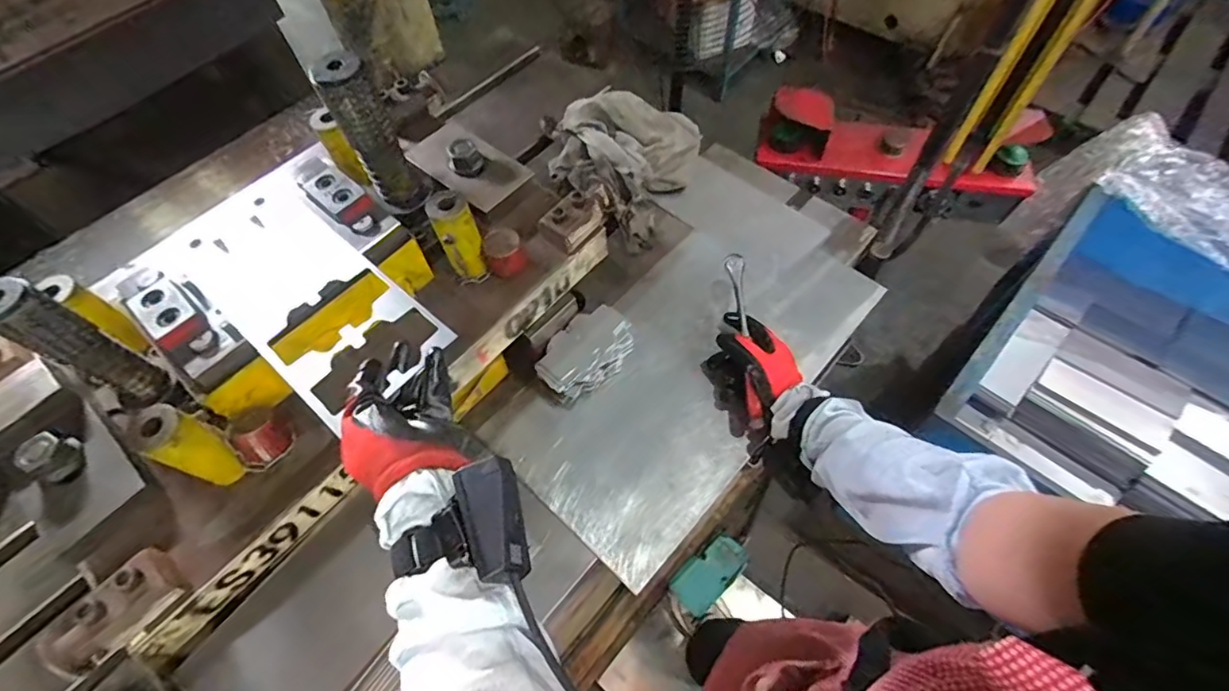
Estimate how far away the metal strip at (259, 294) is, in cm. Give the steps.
Edges: (271, 173), (444, 348)
Real size ≈ 22.5 cm
Size in the image = √((444 - 271)² + (348 - 173)²) = 246 px
Focal length ≈ 550 px
Depth = focal length · real size / size in the image = 550 · 22.5 / 246 = 50.3 cm
